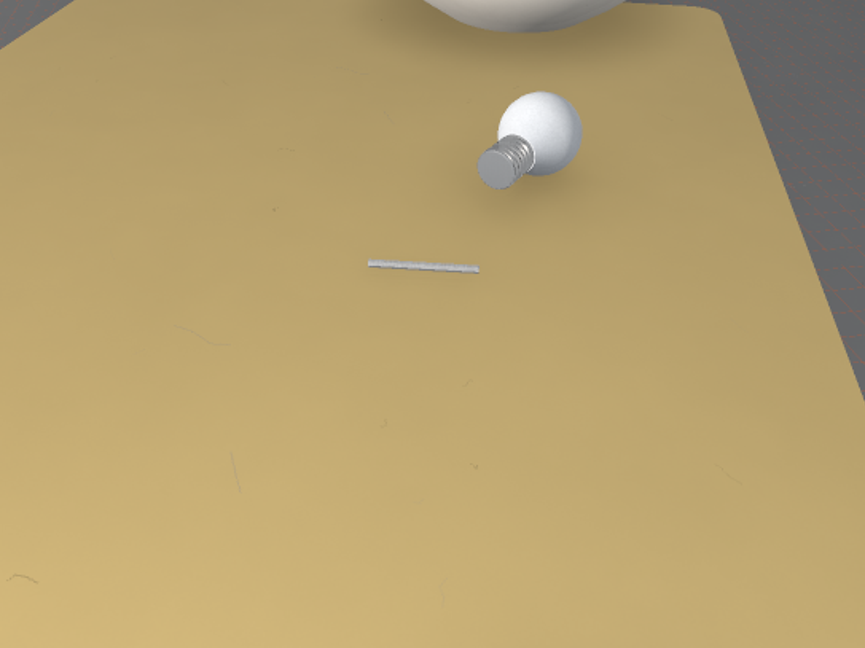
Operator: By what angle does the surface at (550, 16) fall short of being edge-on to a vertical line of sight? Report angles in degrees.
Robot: 52°
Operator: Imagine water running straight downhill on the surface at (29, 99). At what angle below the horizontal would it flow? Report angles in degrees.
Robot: 0°
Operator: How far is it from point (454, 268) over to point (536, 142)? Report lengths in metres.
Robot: 0.07 m
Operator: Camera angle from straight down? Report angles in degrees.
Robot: 50°
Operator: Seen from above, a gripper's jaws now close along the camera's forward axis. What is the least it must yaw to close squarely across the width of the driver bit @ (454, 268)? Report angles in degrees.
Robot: 3°
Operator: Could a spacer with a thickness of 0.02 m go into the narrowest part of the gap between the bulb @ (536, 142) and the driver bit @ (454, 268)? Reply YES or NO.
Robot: YES
